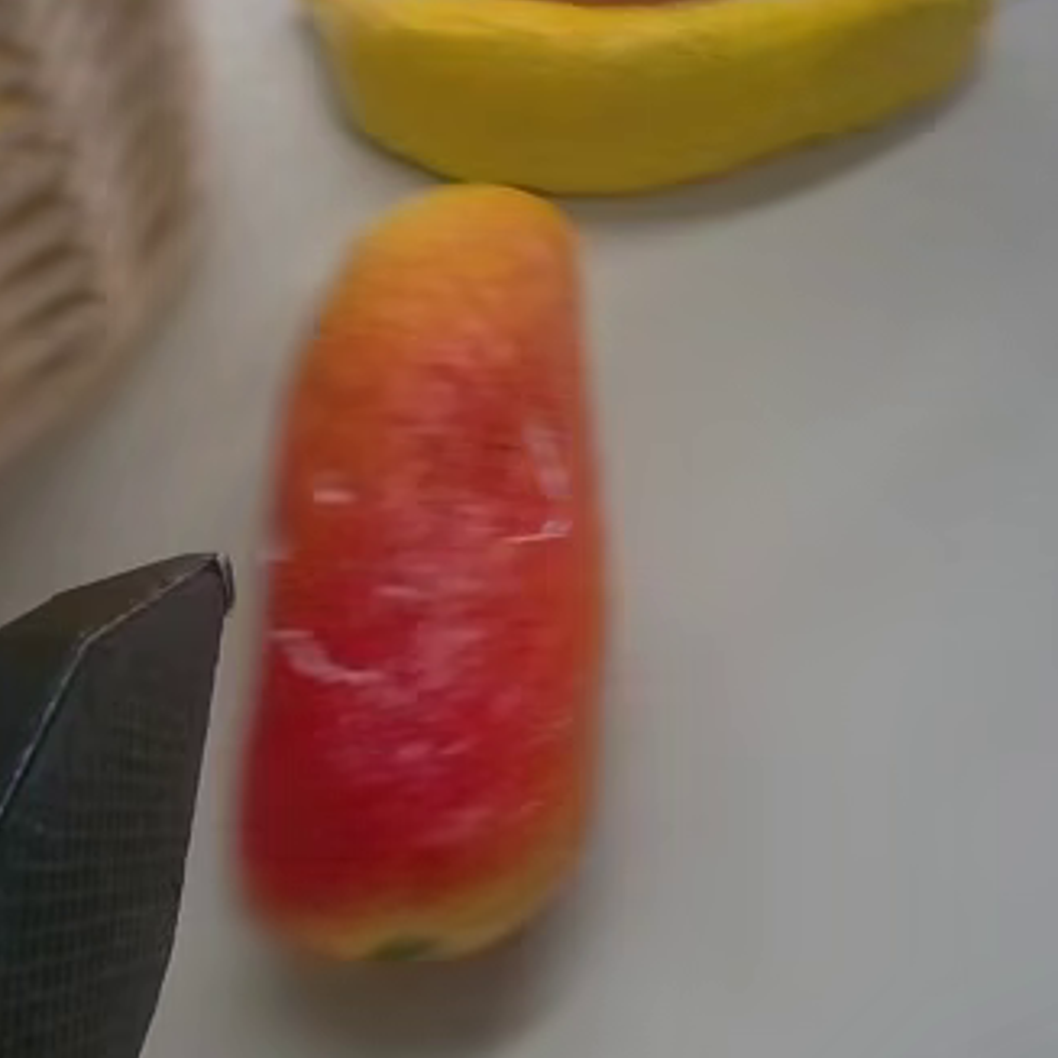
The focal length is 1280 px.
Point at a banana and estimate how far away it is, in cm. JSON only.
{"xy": [490, 88], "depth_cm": 24.4}
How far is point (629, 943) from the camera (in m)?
0.156
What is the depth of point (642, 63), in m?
0.242
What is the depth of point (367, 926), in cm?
14.2
